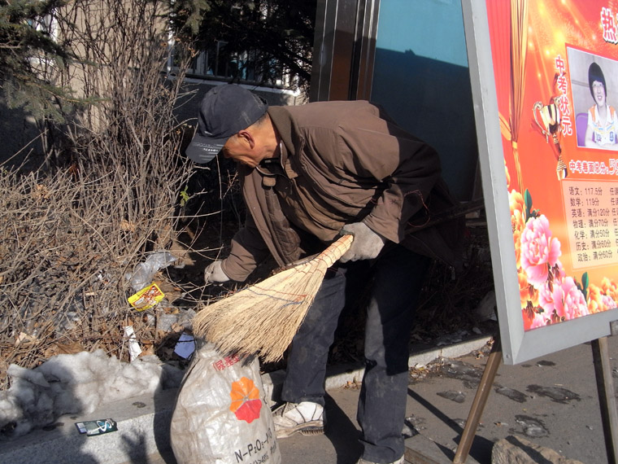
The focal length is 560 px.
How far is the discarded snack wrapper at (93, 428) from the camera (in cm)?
274.4
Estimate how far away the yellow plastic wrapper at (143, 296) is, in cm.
340.0
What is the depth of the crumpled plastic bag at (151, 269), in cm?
376.0
